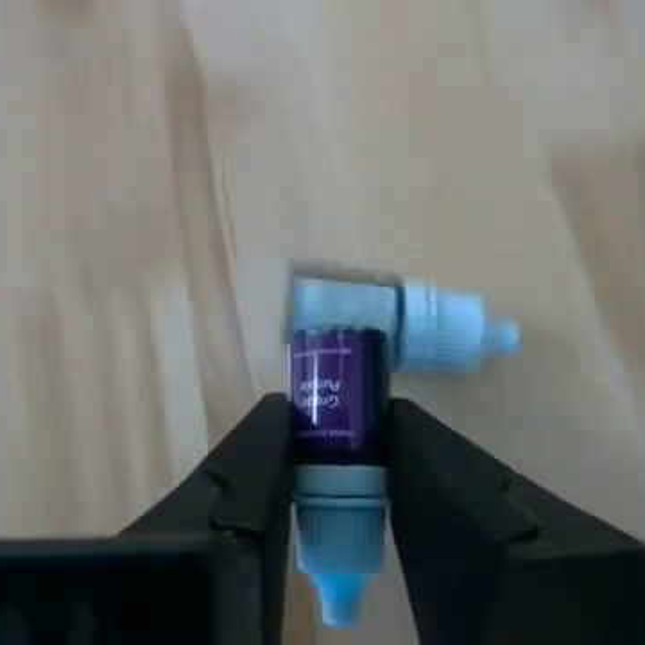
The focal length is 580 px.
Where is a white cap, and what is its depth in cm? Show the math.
Position in the image: (450, 332)
Edge pixels: (458, 371), (460, 292)
Size in pixels = sqrt((460 - 458)^2 + (371 - 292)^2) = 79 px
Real size: about 1.7 cm
Depth = focal length * real size / size in pixels = 580 * 1.7 / 79 = 12.5 cm
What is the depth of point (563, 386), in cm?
13.1
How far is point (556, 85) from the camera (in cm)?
16.0
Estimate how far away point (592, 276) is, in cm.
14.0
